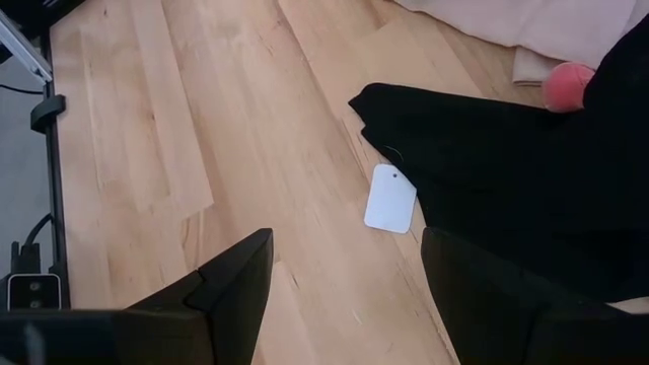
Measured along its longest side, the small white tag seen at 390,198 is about 2.0 inches.
